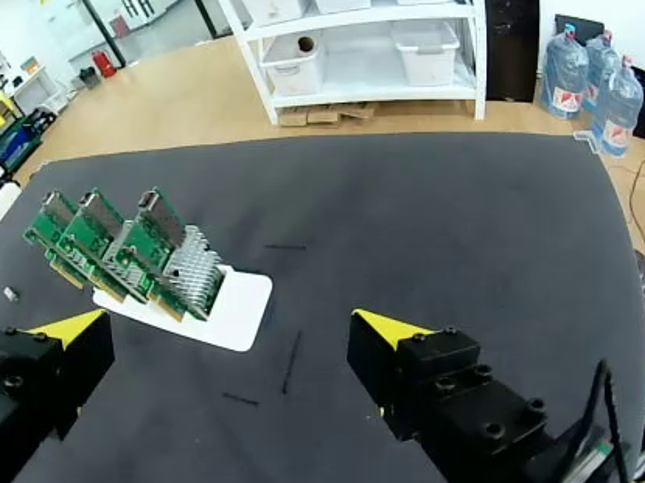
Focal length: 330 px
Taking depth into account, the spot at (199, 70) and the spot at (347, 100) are 6 ft apart.
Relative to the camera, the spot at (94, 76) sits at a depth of 10 ft.
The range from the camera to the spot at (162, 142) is 6 ft.
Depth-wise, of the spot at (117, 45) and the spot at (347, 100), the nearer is the spot at (347, 100).
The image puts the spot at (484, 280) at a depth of 1 ft.
